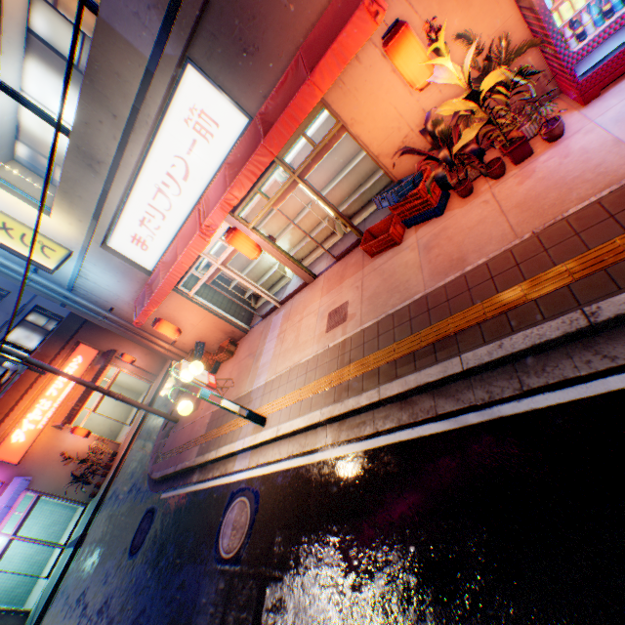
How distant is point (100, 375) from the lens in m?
19.3

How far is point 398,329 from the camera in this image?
5391mm

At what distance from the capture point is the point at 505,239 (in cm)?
465

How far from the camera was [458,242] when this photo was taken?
17.8 feet

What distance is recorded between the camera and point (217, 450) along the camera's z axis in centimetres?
834

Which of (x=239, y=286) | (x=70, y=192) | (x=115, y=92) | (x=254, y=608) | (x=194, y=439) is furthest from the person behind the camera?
(x=239, y=286)

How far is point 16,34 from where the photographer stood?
6473mm

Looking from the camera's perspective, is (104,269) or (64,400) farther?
(64,400)

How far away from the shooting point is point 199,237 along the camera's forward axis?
7520 mm

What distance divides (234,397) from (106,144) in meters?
7.19

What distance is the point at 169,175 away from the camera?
7.76 m

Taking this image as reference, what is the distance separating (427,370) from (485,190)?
11.6ft

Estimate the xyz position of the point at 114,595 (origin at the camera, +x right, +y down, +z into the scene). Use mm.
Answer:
(-5641, 8064, 8914)

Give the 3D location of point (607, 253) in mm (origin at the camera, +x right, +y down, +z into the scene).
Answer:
(3246, -649, 3434)

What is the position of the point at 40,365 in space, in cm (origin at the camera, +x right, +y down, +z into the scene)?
(-910, 178, 1045)

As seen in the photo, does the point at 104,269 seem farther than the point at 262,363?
Yes

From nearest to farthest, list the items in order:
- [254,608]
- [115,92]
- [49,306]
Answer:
[254,608] < [115,92] < [49,306]

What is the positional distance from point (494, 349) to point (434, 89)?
4.82 meters

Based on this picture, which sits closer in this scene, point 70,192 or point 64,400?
point 70,192

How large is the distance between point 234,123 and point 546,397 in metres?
7.29

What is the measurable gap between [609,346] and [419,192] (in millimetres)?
3969

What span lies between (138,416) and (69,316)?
25.6ft

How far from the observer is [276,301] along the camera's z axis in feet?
34.5
